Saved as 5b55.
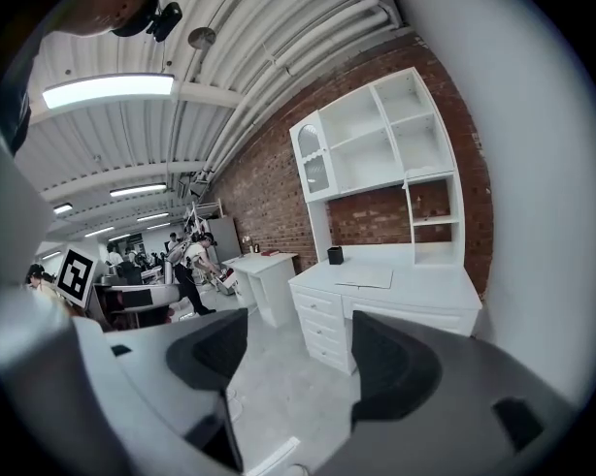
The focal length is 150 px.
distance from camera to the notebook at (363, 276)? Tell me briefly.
Somewhere near 79.8 cm.
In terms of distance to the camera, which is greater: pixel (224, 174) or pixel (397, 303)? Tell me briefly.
Pixel (224, 174), I'd say.
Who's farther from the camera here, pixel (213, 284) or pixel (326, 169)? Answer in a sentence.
Pixel (213, 284) is the more distant one.
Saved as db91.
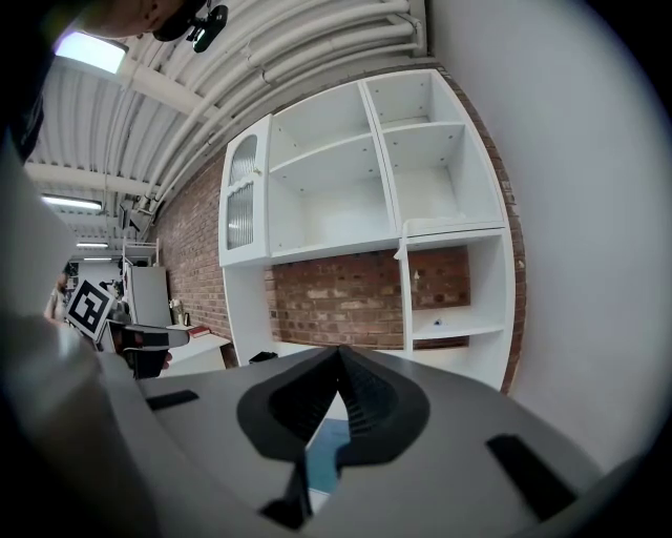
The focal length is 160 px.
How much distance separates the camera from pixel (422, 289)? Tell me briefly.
Depth: 63.1 cm.
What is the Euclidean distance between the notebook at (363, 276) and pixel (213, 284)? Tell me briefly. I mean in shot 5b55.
Just about 372.3 cm.
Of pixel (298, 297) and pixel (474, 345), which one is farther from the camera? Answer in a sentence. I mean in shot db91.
Pixel (298, 297) is further away.
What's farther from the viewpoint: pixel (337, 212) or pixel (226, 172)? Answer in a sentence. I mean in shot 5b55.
Pixel (226, 172) sits farther back.
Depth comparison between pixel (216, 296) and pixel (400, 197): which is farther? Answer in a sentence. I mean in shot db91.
It's pixel (216, 296).
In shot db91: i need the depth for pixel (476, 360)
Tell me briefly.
Estimated at 42.0 cm.
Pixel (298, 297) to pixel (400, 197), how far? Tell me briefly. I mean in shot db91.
Close to 69.5 cm.
